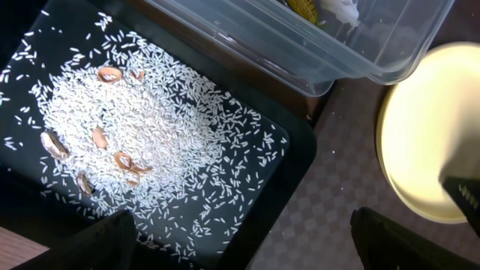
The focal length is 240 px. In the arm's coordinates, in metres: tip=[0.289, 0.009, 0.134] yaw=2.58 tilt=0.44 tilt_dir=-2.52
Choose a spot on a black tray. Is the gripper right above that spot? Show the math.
Black tray: at (50, 217)
Spot straight below the gripper: (214, 162)
Offset right in the image ≈ -0.142 m
Offset up in the image ≈ -0.046 m
Image right, in the arm's axes = (cos(yaw), sin(yaw)) = (cos(2.58), sin(2.58)) = (-0.846, 0.533)
Image up, in the arm's axes = (-sin(yaw), cos(yaw)) = (-0.533, -0.846)
Move = offset right × image right + offset up × image up = -0.142 × (-0.846, 0.533) + (-0.046) × (-0.533, -0.846) = (0.145, -0.037) m
Target = tip + move = (0.289, 0.009) + (0.145, -0.037) = (0.434, -0.028) m
Distance to move = √(0.145² + (-0.037)²) = 0.150 m
Lined up (within 0.02 m)? 0.150 ≥ 0.02, so no
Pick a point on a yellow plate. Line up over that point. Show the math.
Yellow plate: at (429, 117)
Spot straight below the gripper: (214, 162)
Offset right in the image ≈ 0.234 m
Offset up in the image ≈ 0.049 m
Image right, in the arm's axes = (cos(yaw), sin(yaw)) = (cos(2.58), sin(2.58)) = (-0.846, 0.533)
Image up, in the arm's axes = (-sin(yaw), cos(yaw)) = (-0.533, -0.846)
Move = offset right × image right + offset up × image up = 0.234 × (-0.846, 0.533) + 0.049 × (-0.533, -0.846) = (-0.224, 0.083) m
Target = tip + move = (0.289, 0.009) + (-0.224, 0.083) = (0.065, 0.092) m
Distance to move = √((-0.224)² + 0.083²) = 0.239 m
Lined up before the move (within 0.02 m)? 0.239 ≥ 0.02, so no
